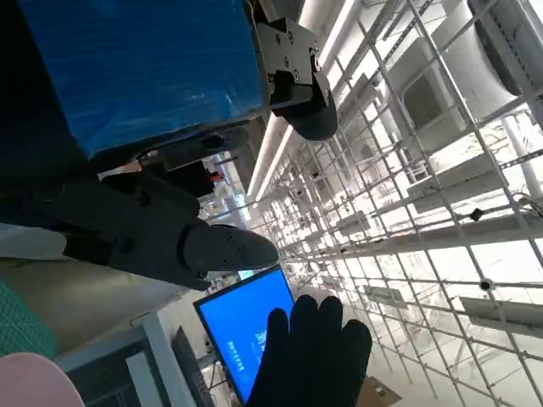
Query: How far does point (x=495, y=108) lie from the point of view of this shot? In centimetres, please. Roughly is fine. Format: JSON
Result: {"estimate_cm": 213}
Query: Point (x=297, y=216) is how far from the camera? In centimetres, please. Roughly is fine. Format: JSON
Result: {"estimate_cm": 544}
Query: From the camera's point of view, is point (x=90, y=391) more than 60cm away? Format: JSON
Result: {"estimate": true}
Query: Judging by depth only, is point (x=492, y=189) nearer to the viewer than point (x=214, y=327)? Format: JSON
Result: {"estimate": false}
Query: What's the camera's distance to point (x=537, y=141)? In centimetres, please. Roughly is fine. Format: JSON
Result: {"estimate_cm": 210}
